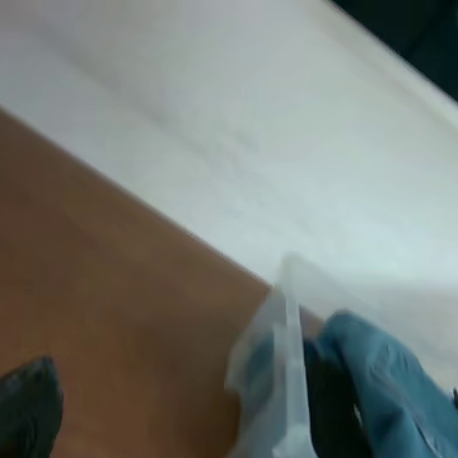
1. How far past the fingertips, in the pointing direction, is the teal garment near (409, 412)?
129 mm
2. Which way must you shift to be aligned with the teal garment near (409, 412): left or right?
Right
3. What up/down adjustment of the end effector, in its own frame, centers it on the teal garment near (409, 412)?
167 mm down
